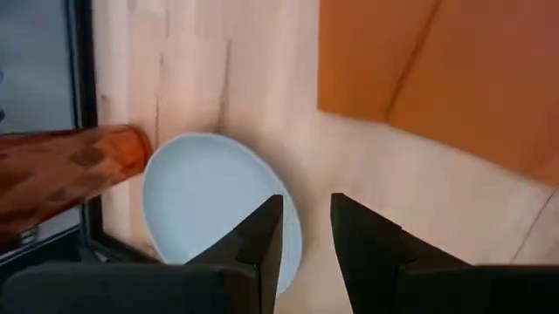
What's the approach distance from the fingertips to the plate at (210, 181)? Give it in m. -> Approximately 0.187 m.
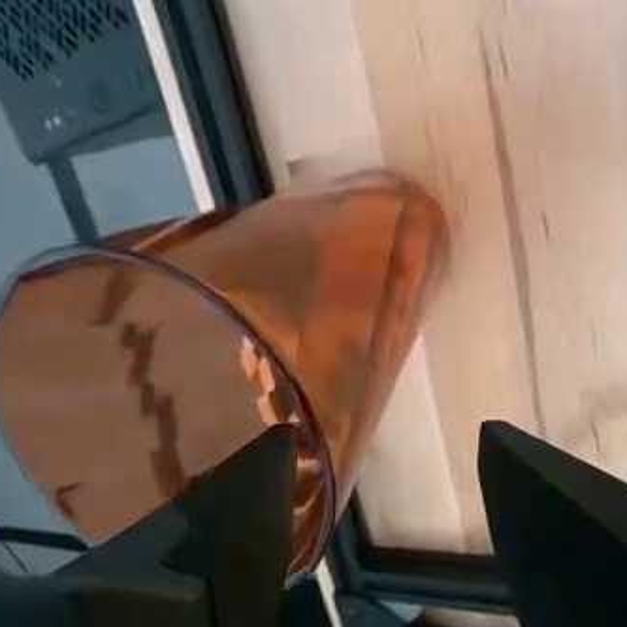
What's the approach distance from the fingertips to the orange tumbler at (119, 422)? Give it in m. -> Approximately 0.040 m.
